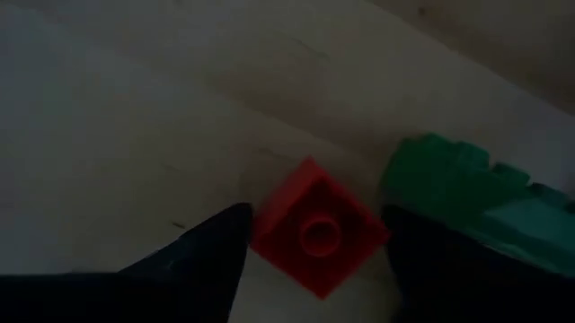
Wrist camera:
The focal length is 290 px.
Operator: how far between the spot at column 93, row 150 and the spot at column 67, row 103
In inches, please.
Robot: Approximately 0.6 inches
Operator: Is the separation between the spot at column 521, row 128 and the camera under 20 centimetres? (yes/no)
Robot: Yes
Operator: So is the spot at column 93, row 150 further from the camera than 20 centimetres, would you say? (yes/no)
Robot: No
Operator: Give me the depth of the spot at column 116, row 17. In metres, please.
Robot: Approximately 0.083 metres
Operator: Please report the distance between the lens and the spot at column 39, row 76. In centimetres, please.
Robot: Approximately 8.5 centimetres
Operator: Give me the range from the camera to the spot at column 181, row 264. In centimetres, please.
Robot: Approximately 6.2 centimetres
